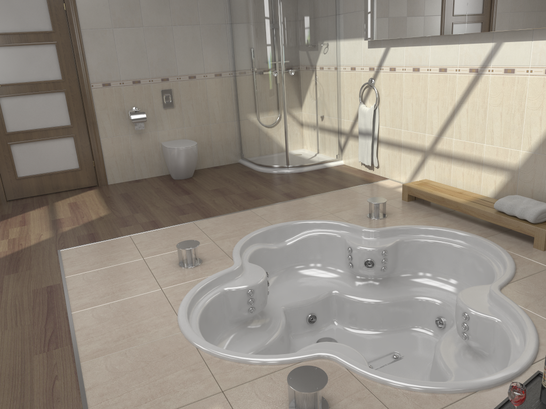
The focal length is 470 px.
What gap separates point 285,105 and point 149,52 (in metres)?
1.53

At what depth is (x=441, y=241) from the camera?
10.7 ft

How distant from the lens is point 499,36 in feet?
10.7

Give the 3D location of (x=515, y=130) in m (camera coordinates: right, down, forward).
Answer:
(1.69, -0.52, 3.30)

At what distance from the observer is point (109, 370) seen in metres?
2.06

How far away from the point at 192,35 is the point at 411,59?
2366 mm

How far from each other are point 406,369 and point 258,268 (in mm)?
1103

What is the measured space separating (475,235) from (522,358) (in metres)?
1.33

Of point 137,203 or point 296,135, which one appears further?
point 296,135

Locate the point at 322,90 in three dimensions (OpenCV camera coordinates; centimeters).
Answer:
(52, -120, 497)

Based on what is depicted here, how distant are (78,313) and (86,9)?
10.8ft

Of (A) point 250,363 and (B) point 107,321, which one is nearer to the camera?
(A) point 250,363

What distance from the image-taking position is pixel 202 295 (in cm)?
271

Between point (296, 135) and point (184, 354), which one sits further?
point (296, 135)

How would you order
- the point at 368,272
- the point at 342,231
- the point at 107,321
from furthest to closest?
the point at 342,231
the point at 368,272
the point at 107,321

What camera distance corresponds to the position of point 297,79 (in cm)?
483

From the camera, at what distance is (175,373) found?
201 centimetres

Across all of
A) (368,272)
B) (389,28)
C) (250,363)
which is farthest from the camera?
(389,28)

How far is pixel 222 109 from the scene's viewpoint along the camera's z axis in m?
5.45

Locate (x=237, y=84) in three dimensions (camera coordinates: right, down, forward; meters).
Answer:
(-0.40, -1.36, 5.37)

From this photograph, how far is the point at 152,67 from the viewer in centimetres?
498

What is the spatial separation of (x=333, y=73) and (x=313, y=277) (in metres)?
2.41

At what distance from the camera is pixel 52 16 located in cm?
448
